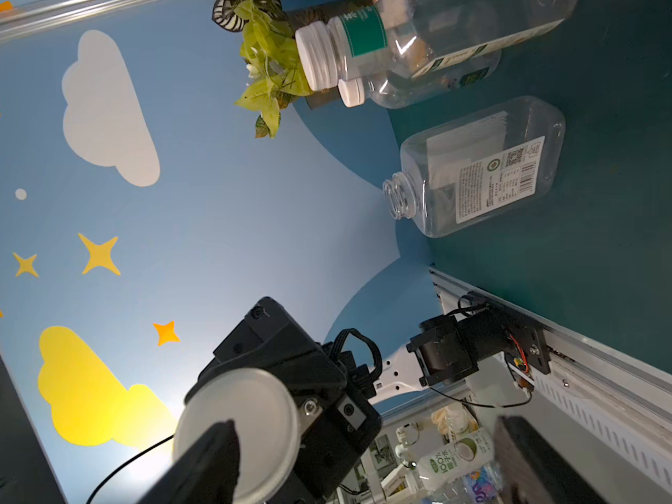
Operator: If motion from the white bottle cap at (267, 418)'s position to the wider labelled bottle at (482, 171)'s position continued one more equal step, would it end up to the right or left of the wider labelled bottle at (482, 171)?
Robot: right
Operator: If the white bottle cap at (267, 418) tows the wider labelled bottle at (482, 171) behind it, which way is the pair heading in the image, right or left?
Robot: left
